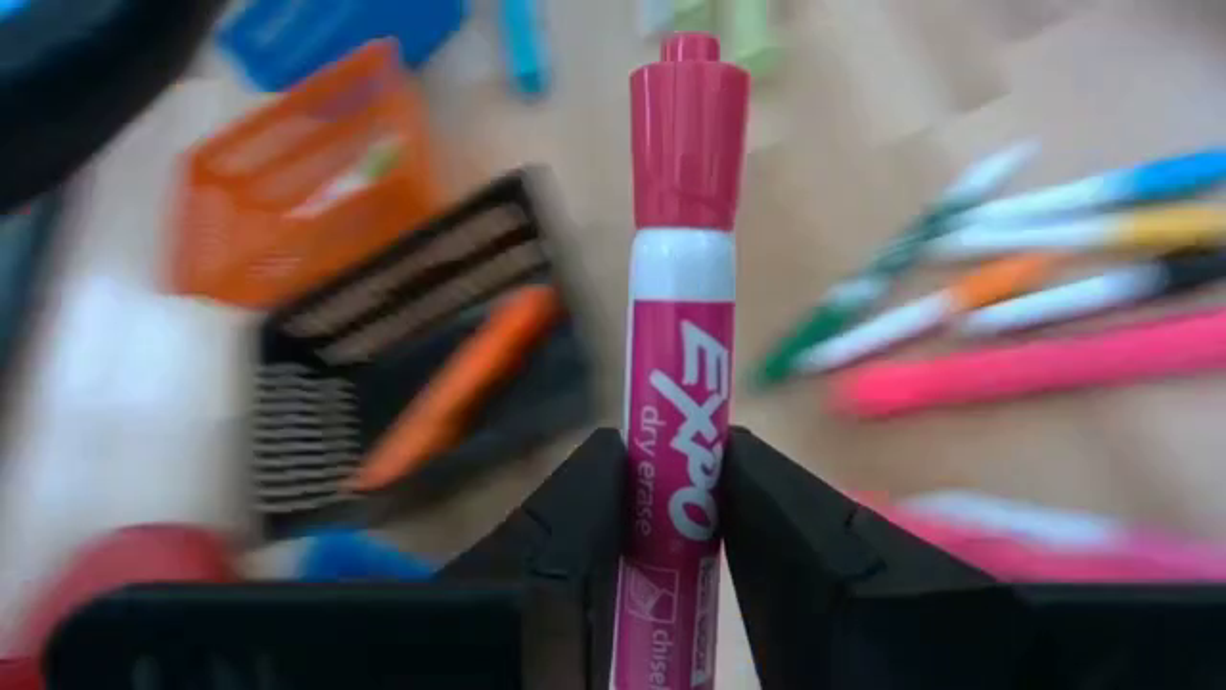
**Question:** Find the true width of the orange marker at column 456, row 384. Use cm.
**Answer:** 2.3 cm

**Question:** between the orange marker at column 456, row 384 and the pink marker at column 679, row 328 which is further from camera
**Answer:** the orange marker

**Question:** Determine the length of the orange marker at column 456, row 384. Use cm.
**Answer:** 11.7 cm

